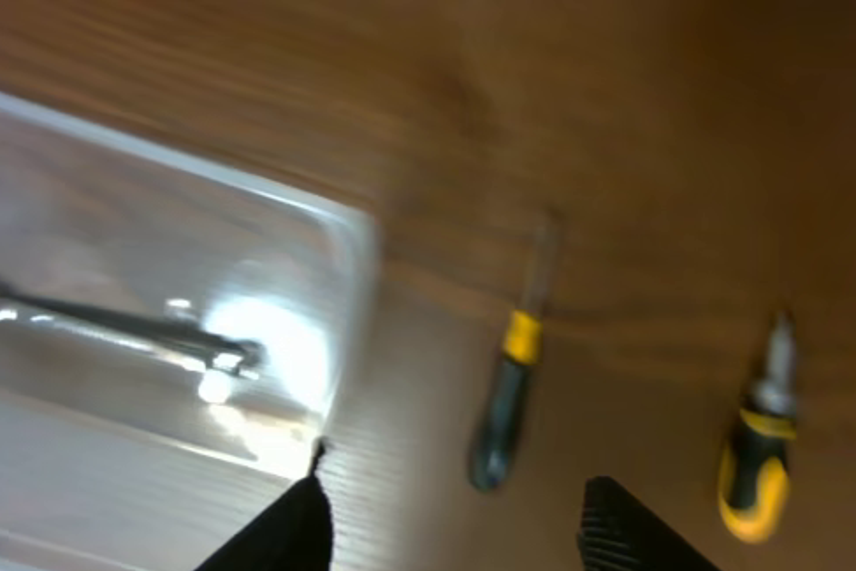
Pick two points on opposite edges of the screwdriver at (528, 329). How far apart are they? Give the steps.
Physical span ≈ 14.6 cm
Edges: (480, 490), (560, 225)
Span in the image = √((560 − 480)² + (490 − 225)²) = 277 px
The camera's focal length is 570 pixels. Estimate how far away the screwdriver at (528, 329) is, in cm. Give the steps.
Depth = focal length × physical span ÷ span in the image = 570 × 14.6 ÷ 277 = 30.0 cm
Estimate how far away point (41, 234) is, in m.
0.295
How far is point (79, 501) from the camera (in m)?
0.334
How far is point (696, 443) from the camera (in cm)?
31.6
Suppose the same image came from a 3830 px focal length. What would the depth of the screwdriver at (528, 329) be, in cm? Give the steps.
Depth = focal length × physical span ÷ span in the image = 3830 × 14.6 ÷ 277 = 201.9 cm
